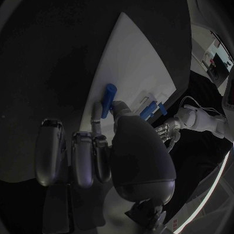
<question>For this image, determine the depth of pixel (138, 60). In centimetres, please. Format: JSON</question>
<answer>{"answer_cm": 10.6}</answer>
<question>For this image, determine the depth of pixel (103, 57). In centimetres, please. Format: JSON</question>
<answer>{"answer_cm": 8.2}</answer>
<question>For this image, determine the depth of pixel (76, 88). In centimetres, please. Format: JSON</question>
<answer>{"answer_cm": 9.6}</answer>
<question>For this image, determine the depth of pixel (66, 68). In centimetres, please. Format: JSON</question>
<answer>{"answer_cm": 7.1}</answer>
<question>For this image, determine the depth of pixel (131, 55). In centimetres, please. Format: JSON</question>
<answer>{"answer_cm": 9.6}</answer>
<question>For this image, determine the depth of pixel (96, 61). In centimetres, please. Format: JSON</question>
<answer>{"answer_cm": 8.4}</answer>
